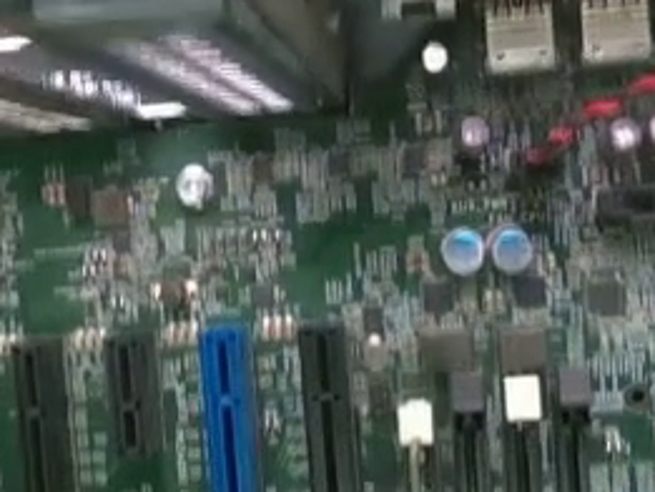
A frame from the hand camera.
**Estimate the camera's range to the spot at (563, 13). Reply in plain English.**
19.0 cm or so.

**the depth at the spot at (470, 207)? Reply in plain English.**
Maybe 20.5 cm.

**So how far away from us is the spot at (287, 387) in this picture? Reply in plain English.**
The depth is 21.0 cm.

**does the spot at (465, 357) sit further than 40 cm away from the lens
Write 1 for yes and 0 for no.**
0

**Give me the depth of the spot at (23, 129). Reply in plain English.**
Its depth is about 19.9 cm.

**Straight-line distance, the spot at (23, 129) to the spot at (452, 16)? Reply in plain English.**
Close to 8.8 cm.

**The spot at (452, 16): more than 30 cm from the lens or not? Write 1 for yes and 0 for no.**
0

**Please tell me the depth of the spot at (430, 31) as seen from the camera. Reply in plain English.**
The camera is 19.9 cm from the spot at (430, 31).

